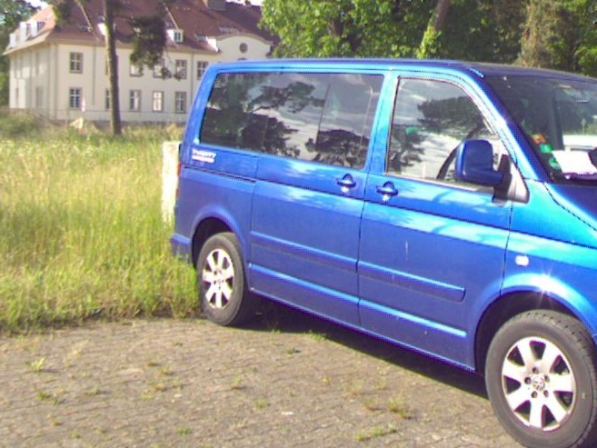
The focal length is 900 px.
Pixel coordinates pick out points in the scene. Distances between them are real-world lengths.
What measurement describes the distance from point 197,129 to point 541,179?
134 inches

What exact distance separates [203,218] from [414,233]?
7.96 ft

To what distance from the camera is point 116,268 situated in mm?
7576

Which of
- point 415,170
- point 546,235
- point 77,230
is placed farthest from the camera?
point 77,230

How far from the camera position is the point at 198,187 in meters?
7.08

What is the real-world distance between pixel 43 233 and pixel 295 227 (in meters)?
3.45

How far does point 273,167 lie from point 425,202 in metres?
1.46

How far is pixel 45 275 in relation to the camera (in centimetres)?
744

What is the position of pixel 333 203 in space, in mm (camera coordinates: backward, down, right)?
(-5683, -128, 227)

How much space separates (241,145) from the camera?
6555 millimetres

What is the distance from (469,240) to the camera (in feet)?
15.7

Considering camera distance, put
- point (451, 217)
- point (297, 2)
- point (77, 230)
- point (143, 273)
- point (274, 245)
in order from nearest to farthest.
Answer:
point (451, 217)
point (274, 245)
point (143, 273)
point (77, 230)
point (297, 2)

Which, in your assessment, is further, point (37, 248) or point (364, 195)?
point (37, 248)

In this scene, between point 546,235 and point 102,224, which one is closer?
point 546,235

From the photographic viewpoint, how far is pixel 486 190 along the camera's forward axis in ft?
15.5

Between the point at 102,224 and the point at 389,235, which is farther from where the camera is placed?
the point at 102,224

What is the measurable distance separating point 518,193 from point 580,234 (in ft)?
1.24

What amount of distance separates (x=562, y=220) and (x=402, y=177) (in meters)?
1.14

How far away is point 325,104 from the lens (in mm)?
6001

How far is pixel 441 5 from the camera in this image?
34162mm

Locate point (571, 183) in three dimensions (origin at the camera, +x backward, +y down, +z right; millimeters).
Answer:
(-4394, -195, 1345)

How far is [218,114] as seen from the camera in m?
6.88

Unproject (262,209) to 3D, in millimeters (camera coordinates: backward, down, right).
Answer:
(-6311, -104, -246)
